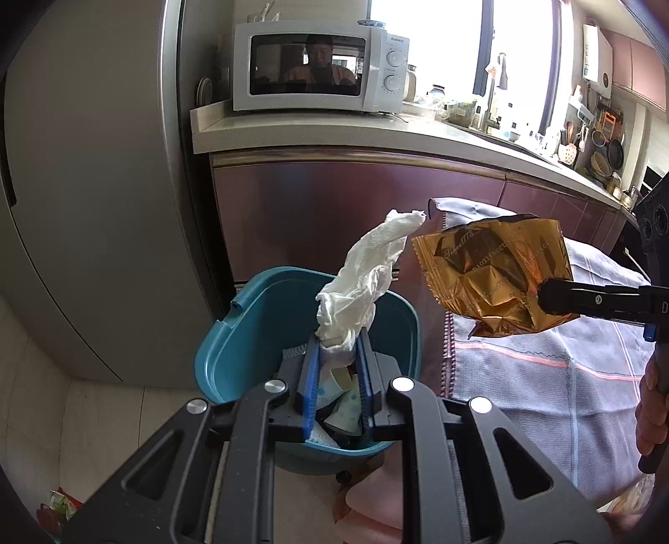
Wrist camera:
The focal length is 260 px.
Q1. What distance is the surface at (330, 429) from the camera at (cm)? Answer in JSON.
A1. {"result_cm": 30.1}

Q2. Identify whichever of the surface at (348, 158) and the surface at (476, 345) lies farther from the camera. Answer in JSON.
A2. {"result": "surface at (348, 158)"}

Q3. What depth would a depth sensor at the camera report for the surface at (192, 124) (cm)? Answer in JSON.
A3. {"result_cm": 34.4}

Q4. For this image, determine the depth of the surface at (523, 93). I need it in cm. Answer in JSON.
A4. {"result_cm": 100.5}

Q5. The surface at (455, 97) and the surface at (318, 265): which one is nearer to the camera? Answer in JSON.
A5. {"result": "surface at (318, 265)"}

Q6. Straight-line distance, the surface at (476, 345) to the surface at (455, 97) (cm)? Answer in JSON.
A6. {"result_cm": 111.2}

